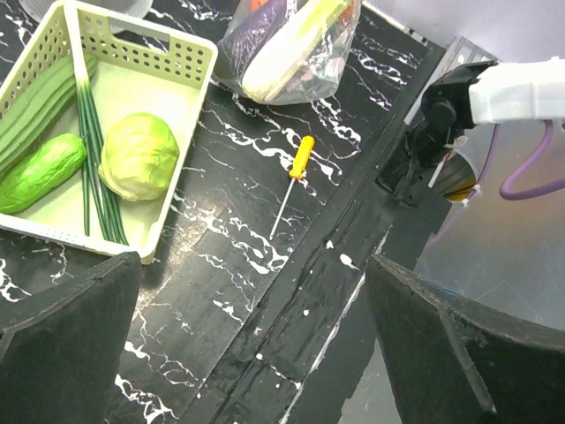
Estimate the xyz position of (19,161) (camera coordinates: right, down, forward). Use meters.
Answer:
(-0.292, -0.057, 0.403)

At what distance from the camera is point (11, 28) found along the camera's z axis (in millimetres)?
512

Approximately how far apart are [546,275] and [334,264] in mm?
332

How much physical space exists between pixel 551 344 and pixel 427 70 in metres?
0.715

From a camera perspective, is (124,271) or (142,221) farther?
(142,221)

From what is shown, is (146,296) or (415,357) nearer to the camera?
(415,357)

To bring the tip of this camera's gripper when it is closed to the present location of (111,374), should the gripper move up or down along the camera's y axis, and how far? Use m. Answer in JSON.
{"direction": "down", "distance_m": 0.033}

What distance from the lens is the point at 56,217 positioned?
0.428 metres

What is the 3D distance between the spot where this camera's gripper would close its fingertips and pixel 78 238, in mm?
275

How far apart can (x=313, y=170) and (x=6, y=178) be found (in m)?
0.378

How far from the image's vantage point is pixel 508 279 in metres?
0.563

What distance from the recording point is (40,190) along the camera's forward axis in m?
0.408

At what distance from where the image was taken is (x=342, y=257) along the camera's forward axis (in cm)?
51.0

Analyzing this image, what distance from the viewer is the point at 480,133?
0.660 meters

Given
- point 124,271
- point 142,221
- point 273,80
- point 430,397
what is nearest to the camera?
point 430,397

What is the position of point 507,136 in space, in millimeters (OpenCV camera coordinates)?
(382, -129, 674)

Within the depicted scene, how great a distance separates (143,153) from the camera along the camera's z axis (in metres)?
0.389

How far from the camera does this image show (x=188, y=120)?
52.4cm

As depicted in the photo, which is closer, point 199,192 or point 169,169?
point 169,169

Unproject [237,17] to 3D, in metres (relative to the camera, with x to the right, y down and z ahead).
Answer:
(-0.061, -0.266, 0.519)

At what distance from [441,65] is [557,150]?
0.248 metres

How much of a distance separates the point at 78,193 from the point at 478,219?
560 mm

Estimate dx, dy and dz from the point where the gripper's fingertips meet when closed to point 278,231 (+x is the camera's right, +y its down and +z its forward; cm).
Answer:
(0.6, 0.7, 35.2)

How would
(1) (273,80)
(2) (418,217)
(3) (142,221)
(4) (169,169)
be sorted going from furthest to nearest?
(2) (418,217) → (1) (273,80) → (3) (142,221) → (4) (169,169)

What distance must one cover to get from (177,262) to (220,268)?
2.03 inches

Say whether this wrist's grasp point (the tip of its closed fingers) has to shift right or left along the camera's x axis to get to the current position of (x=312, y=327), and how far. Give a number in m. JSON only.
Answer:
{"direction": "right", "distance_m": 0.049}

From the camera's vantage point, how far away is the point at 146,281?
1.424ft
